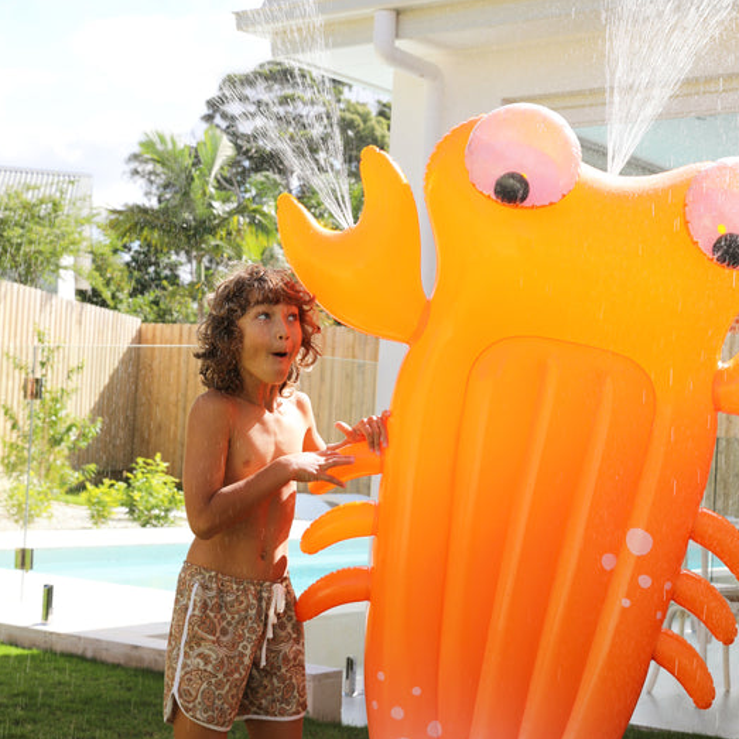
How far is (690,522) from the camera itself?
2.25 meters

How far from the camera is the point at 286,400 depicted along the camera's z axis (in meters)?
2.49

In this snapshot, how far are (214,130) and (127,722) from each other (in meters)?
19.6

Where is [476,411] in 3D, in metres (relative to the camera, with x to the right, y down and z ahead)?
(0.22, 0.09, 2.28)

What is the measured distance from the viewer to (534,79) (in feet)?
16.3

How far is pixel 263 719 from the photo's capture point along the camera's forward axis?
7.53ft

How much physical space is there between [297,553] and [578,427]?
833 centimetres

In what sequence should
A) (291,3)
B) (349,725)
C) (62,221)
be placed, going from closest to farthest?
(349,725), (291,3), (62,221)

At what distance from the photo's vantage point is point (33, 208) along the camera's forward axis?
64.0 ft

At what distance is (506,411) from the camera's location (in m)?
2.27

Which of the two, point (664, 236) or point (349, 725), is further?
point (349, 725)

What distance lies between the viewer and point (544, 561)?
2269mm

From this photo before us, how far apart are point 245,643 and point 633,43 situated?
3.36 metres

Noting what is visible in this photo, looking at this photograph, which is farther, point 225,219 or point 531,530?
point 225,219

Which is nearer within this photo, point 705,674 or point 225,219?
point 705,674

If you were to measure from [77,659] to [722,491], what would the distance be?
3.48 m

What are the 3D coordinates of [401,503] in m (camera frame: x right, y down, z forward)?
(0.07, 0.28, 2.27)

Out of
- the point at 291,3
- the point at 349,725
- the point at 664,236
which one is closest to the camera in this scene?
the point at 664,236

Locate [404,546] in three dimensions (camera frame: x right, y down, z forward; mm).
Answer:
(73, 364, 2273)

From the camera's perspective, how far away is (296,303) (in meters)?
2.41

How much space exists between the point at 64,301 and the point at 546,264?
13194 mm

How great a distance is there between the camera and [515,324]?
228 cm

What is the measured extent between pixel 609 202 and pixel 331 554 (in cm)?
867
